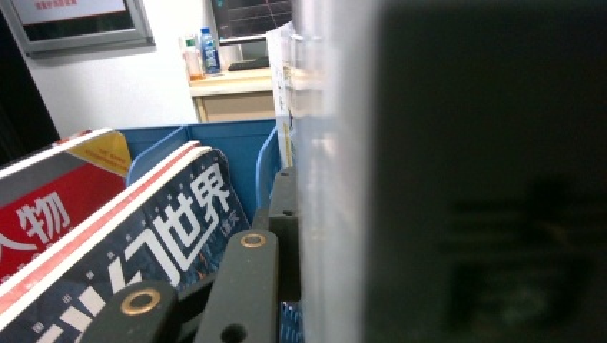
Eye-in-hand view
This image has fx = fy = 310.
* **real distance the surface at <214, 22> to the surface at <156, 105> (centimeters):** 51.0
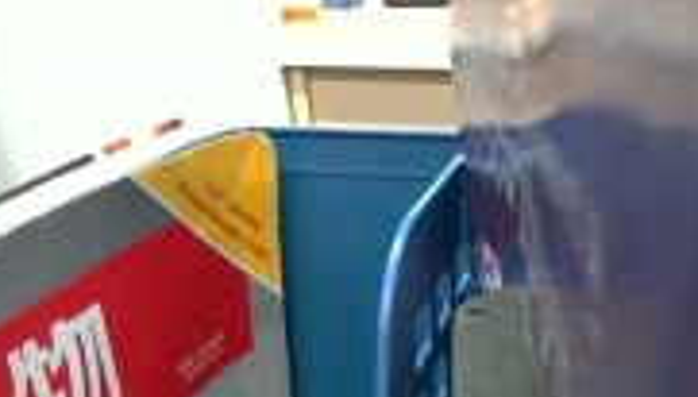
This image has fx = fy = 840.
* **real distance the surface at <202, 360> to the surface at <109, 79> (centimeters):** 137.7
